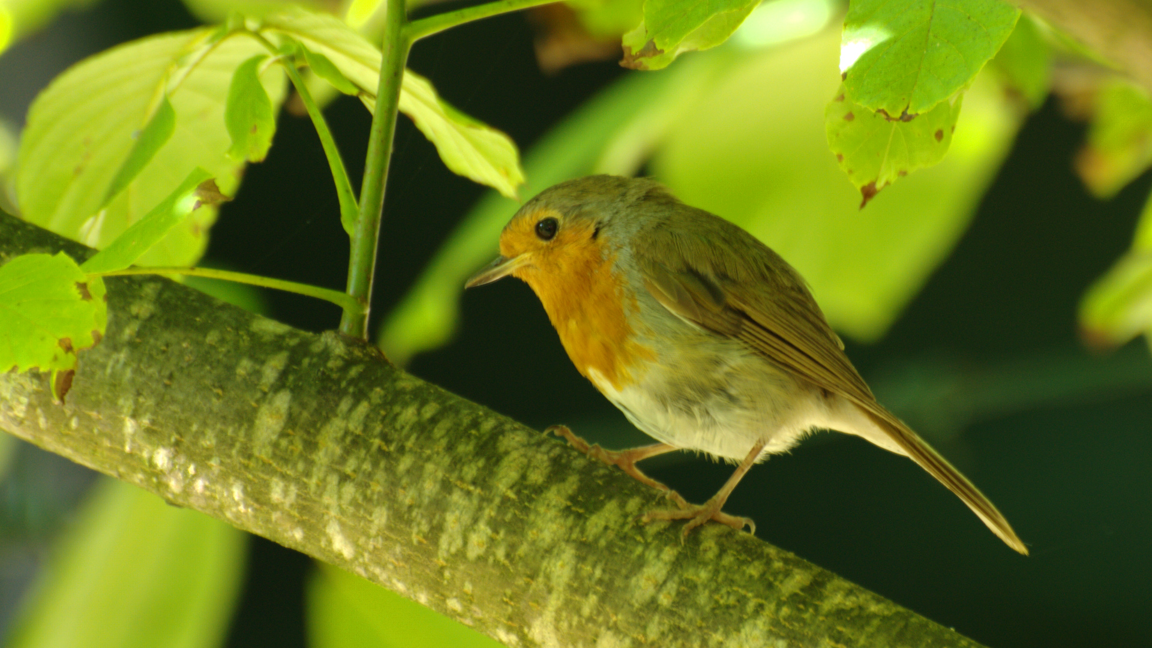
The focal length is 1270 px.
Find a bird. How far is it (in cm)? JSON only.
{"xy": [696, 337], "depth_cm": 28.6}
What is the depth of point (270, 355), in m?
0.231
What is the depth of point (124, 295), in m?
0.236
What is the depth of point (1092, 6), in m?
0.188
